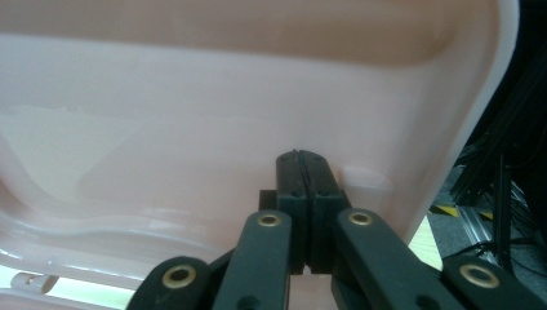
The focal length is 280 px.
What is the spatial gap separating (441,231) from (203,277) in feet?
3.96

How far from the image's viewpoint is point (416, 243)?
328mm

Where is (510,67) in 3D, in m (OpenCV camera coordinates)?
(0.813, -0.301, 0.948)

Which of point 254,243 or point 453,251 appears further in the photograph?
point 453,251

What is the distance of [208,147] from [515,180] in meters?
1.29

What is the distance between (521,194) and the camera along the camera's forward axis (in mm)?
1057

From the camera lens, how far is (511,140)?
3.102ft

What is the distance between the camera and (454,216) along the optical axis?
109.0cm

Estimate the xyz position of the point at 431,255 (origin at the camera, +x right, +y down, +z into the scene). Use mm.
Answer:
(181, 113, 316)

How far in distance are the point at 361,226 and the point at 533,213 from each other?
52.32 inches

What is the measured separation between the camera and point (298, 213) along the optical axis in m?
0.08

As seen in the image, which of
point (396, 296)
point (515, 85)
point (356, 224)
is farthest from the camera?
point (515, 85)

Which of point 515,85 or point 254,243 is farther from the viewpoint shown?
point 515,85

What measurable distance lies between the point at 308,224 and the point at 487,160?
3.898ft

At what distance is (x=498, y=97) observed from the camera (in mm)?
992

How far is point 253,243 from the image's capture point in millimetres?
63

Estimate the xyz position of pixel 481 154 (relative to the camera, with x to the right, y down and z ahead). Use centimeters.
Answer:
(76.1, -0.5, 100.7)

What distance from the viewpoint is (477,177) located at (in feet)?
3.43

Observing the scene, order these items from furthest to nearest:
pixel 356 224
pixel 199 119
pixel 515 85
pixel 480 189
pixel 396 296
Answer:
pixel 480 189, pixel 515 85, pixel 199 119, pixel 356 224, pixel 396 296

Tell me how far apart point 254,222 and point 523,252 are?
51.01 inches

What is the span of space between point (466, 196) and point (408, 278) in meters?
1.30

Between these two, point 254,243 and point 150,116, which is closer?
point 254,243

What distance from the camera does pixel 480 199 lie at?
110.5 cm
